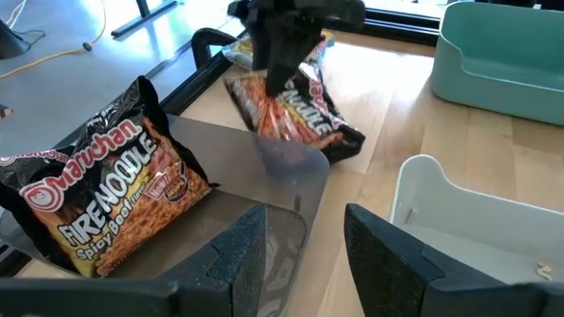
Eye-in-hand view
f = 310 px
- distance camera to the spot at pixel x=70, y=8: 2885 mm
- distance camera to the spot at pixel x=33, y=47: 2369 mm
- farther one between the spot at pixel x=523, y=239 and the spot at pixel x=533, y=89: The spot at pixel x=533, y=89
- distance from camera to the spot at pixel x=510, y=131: 368 mm
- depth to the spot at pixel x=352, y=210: 100 mm
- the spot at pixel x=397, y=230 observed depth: 83 mm
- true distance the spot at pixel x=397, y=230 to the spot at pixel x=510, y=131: 375 mm
